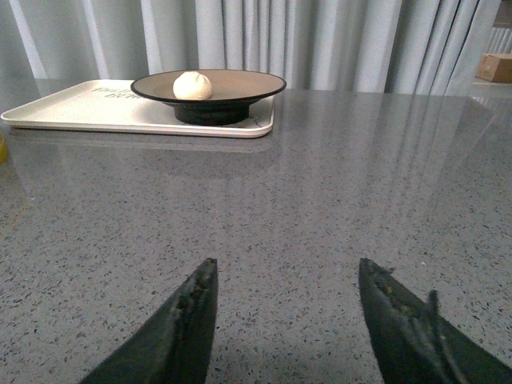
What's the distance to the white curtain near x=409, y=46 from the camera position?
63.2 cm
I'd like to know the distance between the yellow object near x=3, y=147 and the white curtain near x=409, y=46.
69.5 cm
